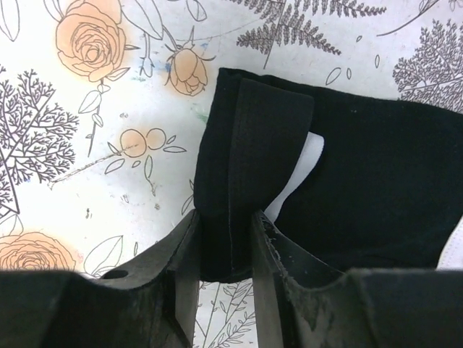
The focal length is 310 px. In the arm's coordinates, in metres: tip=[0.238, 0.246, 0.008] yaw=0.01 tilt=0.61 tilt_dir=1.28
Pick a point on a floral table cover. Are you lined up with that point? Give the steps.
Floral table cover: pixel (65, 83)
Spot straight below the gripper: (225, 216)
Offset right in the picture ~ -0.064 m
Offset up in the picture ~ 0.061 m
Picture right, in the arm's axes = (cos(yaw), sin(yaw)) = (cos(0.01), sin(0.01)) = (1.000, 0.010)
Picture up, in the arm's axes = (-sin(yaw), cos(yaw)) = (-0.010, 1.000)
Move = offset right * picture right + offset up * picture up = -0.064 * (1.000, 0.010) + 0.061 * (-0.010, 1.000) = (-0.065, 0.060) m
Goal = tip + move = (0.238, 0.246) + (-0.065, 0.060) = (0.173, 0.306) m
Distance to move = sqrt((-0.065)**2 + 0.060**2) = 0.088 m
Lined up (within 0.02 m)? 0.088 >= 0.02, so no
